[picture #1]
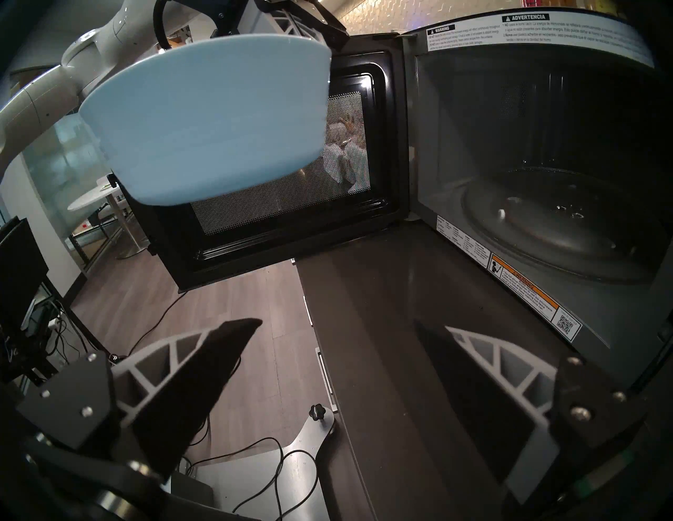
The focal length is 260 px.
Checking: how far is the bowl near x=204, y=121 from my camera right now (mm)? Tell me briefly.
73 mm from the camera.
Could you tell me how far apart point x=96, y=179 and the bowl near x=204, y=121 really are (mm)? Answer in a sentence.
They're about 4179 mm apart.
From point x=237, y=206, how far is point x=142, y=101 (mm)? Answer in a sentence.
They're about 326 mm apart.
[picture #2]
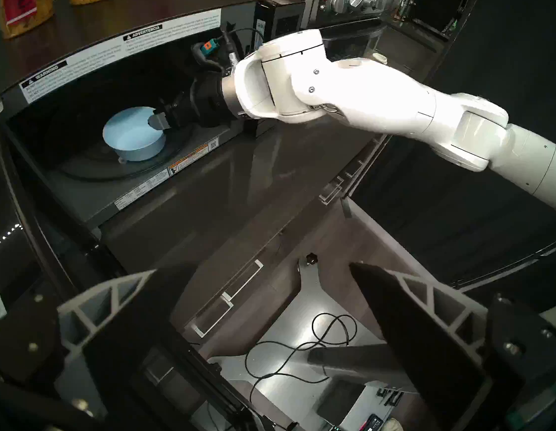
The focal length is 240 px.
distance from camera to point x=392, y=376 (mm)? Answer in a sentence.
I'd estimate 510 mm.
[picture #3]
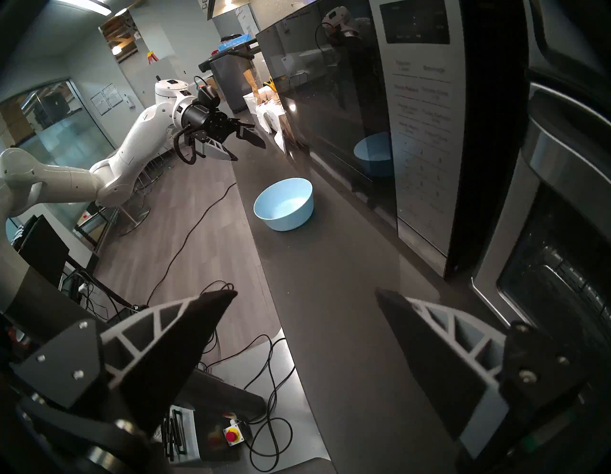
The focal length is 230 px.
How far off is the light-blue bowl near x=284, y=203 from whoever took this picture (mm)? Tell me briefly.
493 mm, roughly.
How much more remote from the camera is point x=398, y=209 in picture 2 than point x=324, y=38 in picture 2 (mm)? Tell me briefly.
by 879 mm
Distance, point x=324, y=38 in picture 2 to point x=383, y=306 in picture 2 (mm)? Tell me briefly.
Best guess: 538 mm.
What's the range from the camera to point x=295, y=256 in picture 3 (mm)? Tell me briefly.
About 384 mm from the camera.
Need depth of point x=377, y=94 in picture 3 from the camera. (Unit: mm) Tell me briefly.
Maybe 209 mm.
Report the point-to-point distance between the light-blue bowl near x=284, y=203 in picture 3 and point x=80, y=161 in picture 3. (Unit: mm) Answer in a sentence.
The distance is about 4498 mm.
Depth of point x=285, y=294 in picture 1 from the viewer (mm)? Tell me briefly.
Roughly 1654 mm.
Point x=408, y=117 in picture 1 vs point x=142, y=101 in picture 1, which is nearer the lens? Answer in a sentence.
Point x=142, y=101 in picture 1 is nearer.
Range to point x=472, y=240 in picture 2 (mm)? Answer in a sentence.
I'd say 1085 mm.
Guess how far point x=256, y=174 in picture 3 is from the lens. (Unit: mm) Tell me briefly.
About 644 mm from the camera.
